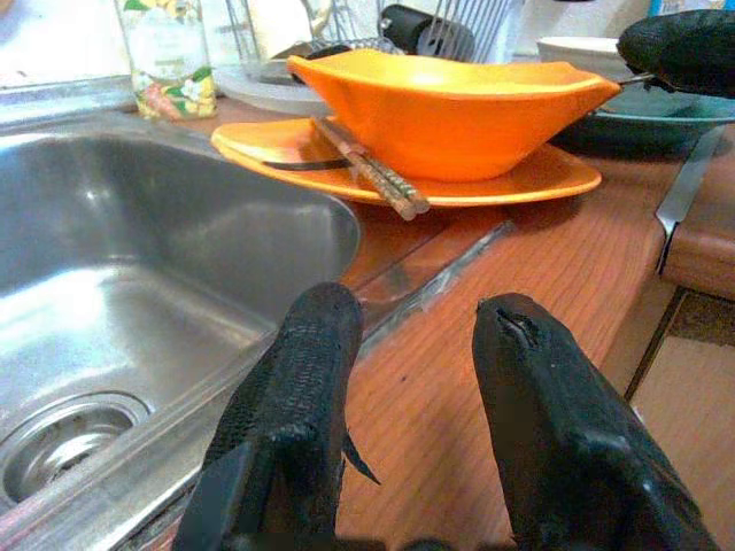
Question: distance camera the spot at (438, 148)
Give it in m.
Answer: 0.242 metres

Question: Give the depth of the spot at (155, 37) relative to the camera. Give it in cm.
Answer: 42.6 centimetres

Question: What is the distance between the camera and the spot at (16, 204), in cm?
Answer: 40.2 centimetres

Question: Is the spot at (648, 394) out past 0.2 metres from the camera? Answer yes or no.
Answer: yes

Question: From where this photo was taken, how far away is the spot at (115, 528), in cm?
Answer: 10.5 centimetres

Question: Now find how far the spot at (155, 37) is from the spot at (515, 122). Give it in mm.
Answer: 368 millimetres

